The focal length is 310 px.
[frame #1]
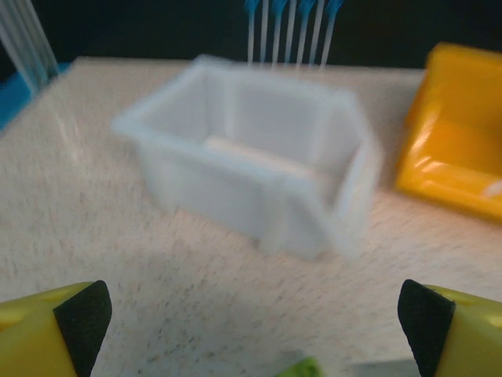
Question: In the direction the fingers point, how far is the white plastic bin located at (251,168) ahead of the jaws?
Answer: I'd say 9.7 centimetres.

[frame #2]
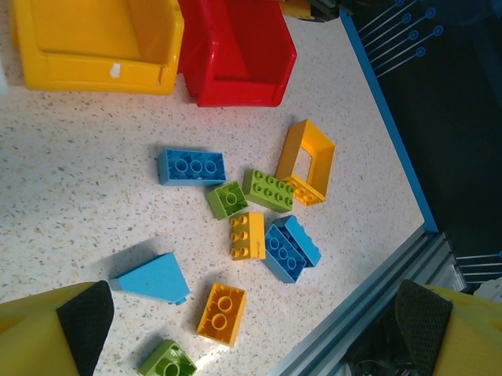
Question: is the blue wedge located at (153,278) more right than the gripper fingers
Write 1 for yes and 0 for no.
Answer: 0

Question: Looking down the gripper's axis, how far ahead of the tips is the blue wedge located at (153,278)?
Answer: About 11.3 centimetres along the axis.

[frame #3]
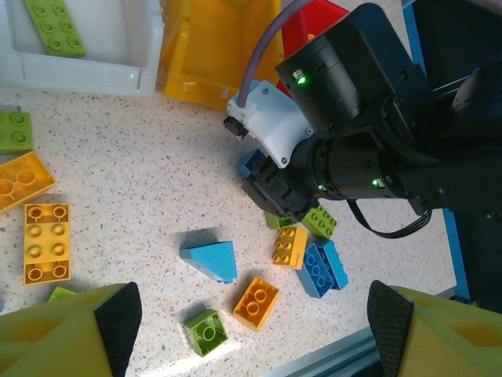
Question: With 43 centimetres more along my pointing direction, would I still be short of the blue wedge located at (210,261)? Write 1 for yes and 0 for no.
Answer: 0

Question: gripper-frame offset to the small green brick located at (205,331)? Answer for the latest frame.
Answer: Head 4.9 centimetres left, 19.4 centimetres down and 13.8 centimetres forward.

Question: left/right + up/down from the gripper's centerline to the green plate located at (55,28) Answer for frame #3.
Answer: 18.7 centimetres left and 7.7 centimetres up to line up with the green plate located at (55,28).

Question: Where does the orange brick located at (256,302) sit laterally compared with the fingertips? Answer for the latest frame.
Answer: That's 0.1 centimetres right.

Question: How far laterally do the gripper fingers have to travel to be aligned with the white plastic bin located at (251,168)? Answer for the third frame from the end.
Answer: 0.3 centimetres left, roughly.

